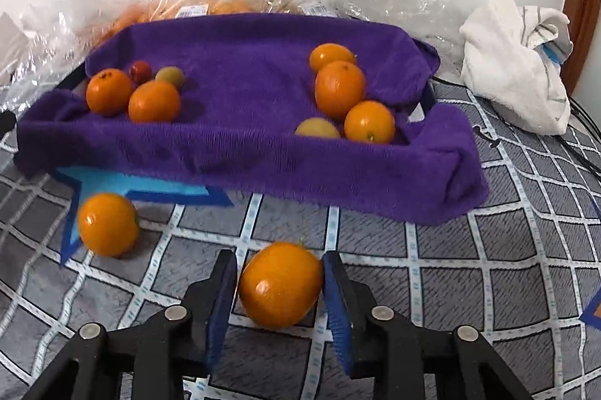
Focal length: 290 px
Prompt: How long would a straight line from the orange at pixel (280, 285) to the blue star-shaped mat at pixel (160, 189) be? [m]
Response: 0.104 meters.

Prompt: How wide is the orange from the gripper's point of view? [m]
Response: 0.030 meters.

